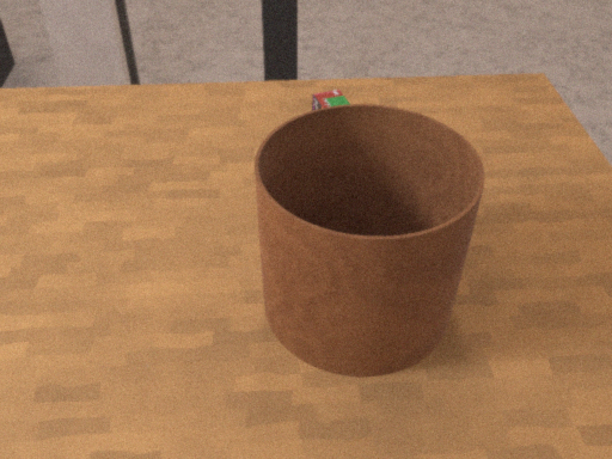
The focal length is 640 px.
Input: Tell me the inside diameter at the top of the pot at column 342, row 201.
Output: 12 cm
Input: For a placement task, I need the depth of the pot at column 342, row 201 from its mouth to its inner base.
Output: 11 cm
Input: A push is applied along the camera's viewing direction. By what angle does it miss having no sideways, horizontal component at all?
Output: 49°
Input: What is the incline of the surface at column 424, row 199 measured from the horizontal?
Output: 89°
